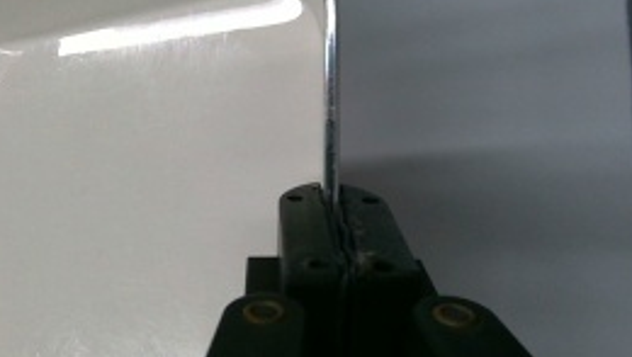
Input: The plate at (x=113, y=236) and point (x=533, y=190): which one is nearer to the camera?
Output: point (x=533, y=190)
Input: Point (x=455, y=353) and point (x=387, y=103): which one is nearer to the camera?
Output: point (x=455, y=353)
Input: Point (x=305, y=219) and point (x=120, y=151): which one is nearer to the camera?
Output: point (x=305, y=219)
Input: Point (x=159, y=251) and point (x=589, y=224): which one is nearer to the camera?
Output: point (x=589, y=224)
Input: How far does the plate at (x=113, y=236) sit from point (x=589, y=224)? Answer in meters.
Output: 0.152
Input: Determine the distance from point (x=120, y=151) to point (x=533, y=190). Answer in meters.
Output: 0.141
